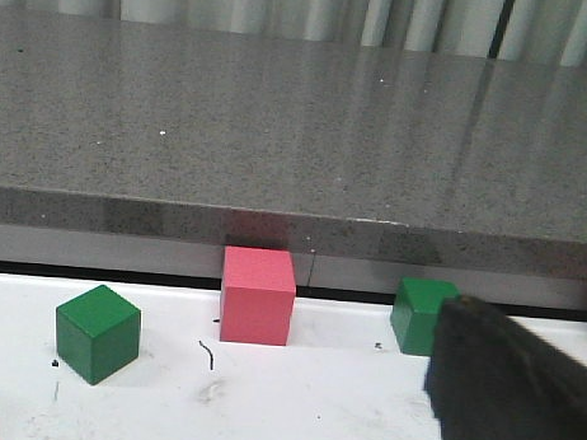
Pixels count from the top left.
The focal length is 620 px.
Input: Is the pink cube located at x=259, y=289 the wrong answer to 'which is more to the right in this image, the pink cube located at x=259, y=289 or the green cube located at x=98, y=322?'
Output: No
Input: Should a centred tool travel away from or towards the right side of the frame to grab the green cube located at x=98, y=322?
Output: Away from
